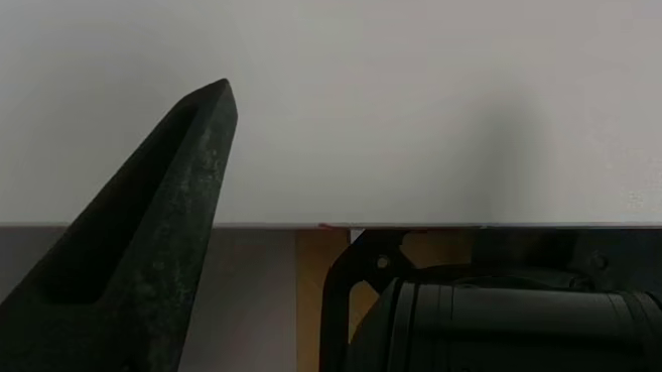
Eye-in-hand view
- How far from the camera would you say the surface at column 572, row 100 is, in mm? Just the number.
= 190
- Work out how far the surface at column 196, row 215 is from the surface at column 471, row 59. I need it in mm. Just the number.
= 121
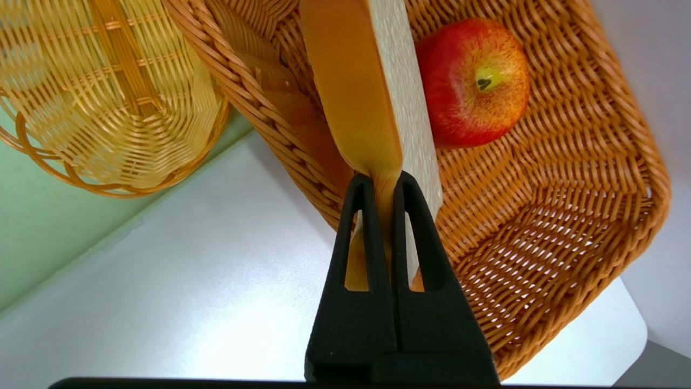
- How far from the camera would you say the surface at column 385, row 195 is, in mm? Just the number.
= 112
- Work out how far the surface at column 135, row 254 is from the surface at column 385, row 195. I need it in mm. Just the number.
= 198
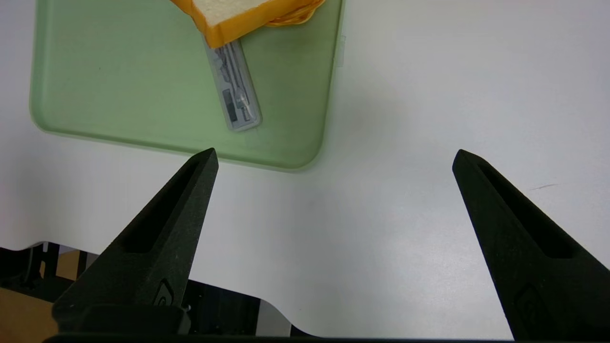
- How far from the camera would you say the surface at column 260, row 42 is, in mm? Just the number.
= 324
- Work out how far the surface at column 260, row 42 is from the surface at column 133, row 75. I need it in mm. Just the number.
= 161
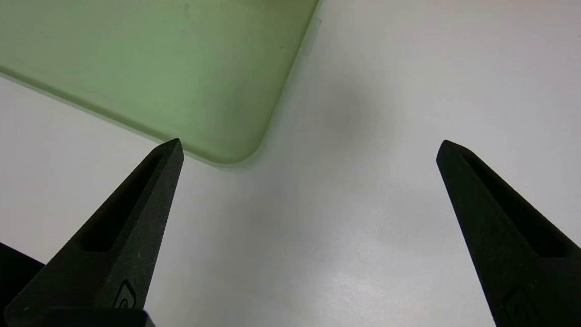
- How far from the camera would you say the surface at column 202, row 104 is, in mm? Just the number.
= 276
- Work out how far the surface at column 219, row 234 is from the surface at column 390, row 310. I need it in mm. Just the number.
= 147
